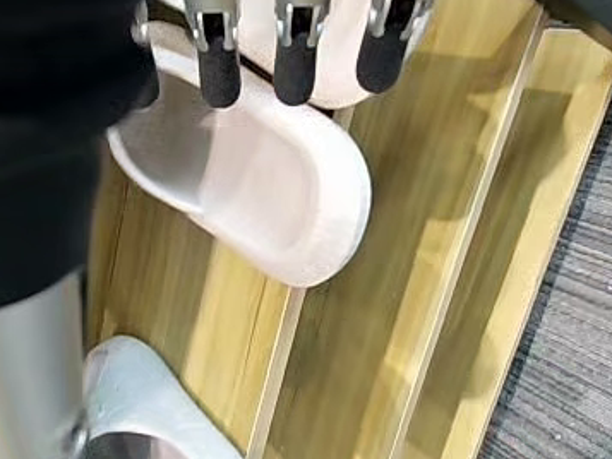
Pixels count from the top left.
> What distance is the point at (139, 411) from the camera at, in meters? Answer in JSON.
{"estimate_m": 0.364}
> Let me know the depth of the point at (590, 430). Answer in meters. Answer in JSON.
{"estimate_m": 0.643}
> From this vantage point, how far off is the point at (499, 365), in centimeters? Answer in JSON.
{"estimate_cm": 62.2}
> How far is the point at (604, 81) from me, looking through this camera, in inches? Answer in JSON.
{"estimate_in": 22.5}
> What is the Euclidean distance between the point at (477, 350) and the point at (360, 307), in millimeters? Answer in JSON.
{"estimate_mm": 201}
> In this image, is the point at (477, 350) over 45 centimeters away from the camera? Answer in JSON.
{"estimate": true}
